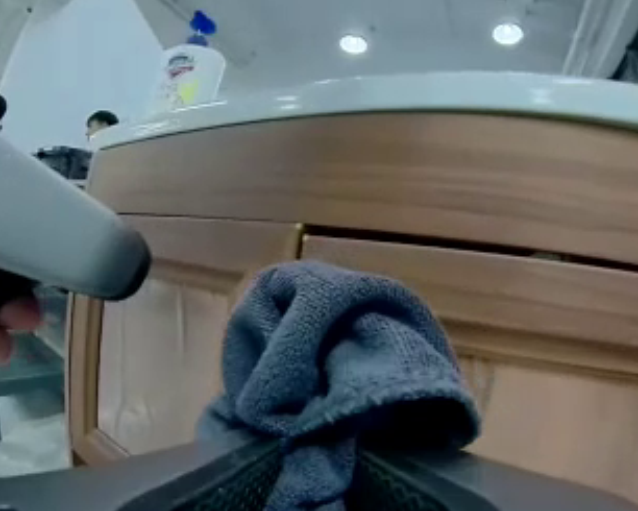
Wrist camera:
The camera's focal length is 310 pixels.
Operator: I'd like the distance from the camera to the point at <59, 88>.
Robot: 7.9 ft, roughly.
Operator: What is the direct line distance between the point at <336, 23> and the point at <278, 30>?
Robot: Roughly 3.4 ft in a straight line.
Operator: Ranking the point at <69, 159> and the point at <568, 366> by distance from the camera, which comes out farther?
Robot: The point at <69, 159> sits farther back.
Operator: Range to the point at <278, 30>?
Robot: The depth is 16.2 ft.
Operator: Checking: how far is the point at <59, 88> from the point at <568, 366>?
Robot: roughly 12.8 ft
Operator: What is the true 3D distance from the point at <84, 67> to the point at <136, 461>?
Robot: I'd say 13.3 ft.
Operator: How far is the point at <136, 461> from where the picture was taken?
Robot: 0.2 ft or so.
